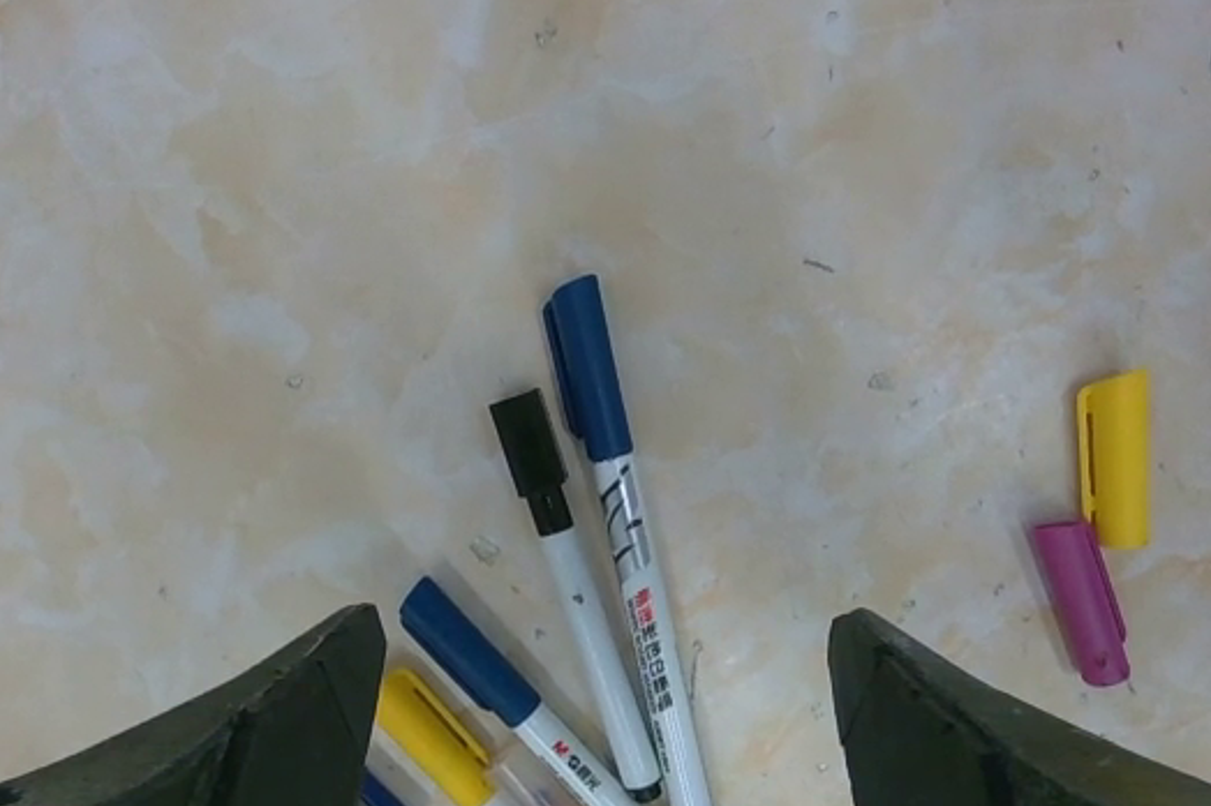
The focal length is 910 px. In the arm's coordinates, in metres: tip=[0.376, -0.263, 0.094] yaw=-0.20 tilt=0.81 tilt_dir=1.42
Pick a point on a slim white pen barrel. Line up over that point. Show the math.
Slim white pen barrel: at (562, 550)
Spot straight below the gripper: (629, 582)
Gap right in the image ≈ -0.016 m
Gap up in the image ≈ 0.007 m
Image right, in the arm's axes = (cos(yaw), sin(yaw)) = (cos(-0.20), sin(-0.20)) = (0.980, -0.199)
Image up, in the arm's axes = (-sin(yaw), cos(yaw)) = (0.199, 0.980)
Move = gap right × image right + gap up × image up = -0.016 × (0.980, -0.199) + 0.007 × (0.199, 0.980) = (-0.014, 0.010) m
Goal = tip + move = (0.376, -0.263) + (-0.014, 0.010) = (0.362, -0.253) m
Length of the move = √((-0.014)² + 0.010²) = 0.017 m
Already lined up (within 0.02 m)? 0.017 < 0.02, so yes
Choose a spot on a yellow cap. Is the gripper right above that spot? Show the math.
Yellow cap: at (414, 714)
Spot straight below the gripper: (629, 582)
Gap right in the image ≈ -0.052 m
Gap up in the image ≈ -0.033 m
Image right, in the arm's axes = (cos(yaw), sin(yaw)) = (cos(-0.20), sin(-0.20)) = (0.980, -0.199)
Image up, in the arm's axes = (-sin(yaw), cos(yaw)) = (0.199, 0.980)
Move = gap right × image right + gap up × image up = -0.052 × (0.980, -0.199) + (-0.033) × (0.199, 0.980) = (-0.058, -0.022) m
Goal = tip + move = (0.376, -0.263) + (-0.058, -0.022) = (0.318, -0.285) m
Length of the move = √((-0.058)² + (-0.022)²) = 0.062 m
Lined up (within 0.02 m)? 0.062 ≥ 0.02, so no
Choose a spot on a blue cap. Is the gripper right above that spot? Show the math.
Blue cap: at (449, 638)
Spot straight below the gripper: (629, 582)
Gap right in the image ≈ -0.043 m
Gap up in the image ≈ -0.014 m
Image right, in the arm's axes = (cos(yaw), sin(yaw)) = (cos(-0.20), sin(-0.20)) = (0.980, -0.199)
Image up, in the arm's axes = (-sin(yaw), cos(yaw)) = (0.199, 0.980)
Move = gap right × image right + gap up × image up = -0.043 × (0.980, -0.199) + (-0.014) × (0.199, 0.980) = (-0.045, -0.005) m
Goal = tip + move = (0.376, -0.263) + (-0.045, -0.005) = (0.331, -0.268) m
Length of the move = √((-0.045)² + (-0.005)²) = 0.045 m
Lined up (within 0.02 m)? 0.045 ≥ 0.02, so no
